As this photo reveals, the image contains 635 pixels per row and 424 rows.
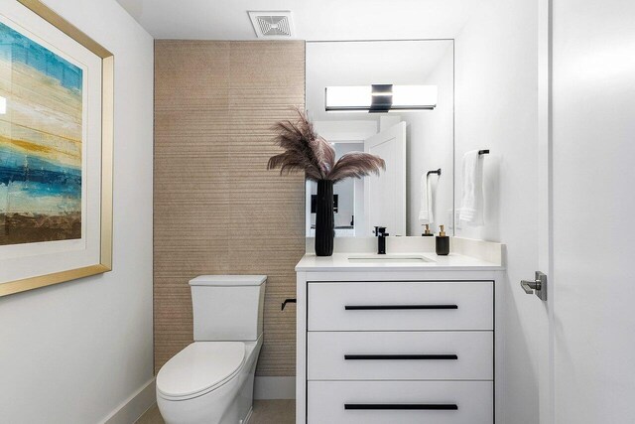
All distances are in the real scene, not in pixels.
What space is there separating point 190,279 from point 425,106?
5.93 feet

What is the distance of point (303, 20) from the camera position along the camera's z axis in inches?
84.5

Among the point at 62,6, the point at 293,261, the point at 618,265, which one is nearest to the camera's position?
the point at 618,265

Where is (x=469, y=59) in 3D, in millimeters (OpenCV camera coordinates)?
(835, -837, 2082)

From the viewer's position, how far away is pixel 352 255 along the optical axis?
2283 millimetres

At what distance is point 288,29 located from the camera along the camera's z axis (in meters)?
2.23

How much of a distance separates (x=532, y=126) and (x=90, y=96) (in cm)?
189

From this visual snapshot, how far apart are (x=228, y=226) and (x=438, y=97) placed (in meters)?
1.53

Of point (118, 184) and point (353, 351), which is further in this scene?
point (118, 184)

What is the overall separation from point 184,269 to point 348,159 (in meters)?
1.24

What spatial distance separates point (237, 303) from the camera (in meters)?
2.17

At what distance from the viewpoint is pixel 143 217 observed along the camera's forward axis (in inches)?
89.8

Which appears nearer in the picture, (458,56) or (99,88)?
(99,88)

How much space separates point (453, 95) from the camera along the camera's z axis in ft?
7.62

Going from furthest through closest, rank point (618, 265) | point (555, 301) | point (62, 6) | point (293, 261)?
point (293, 261) > point (62, 6) > point (555, 301) > point (618, 265)

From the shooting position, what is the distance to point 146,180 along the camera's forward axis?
7.61 ft

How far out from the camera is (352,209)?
231 cm

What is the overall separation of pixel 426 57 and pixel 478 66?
475 mm

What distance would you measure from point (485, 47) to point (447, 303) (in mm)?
1249

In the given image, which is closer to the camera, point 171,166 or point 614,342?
point 614,342

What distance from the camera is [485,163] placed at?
6.03 feet

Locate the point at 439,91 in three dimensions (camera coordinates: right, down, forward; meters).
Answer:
(0.74, -0.73, 2.32)

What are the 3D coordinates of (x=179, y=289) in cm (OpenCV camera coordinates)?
(-88, 49, 242)
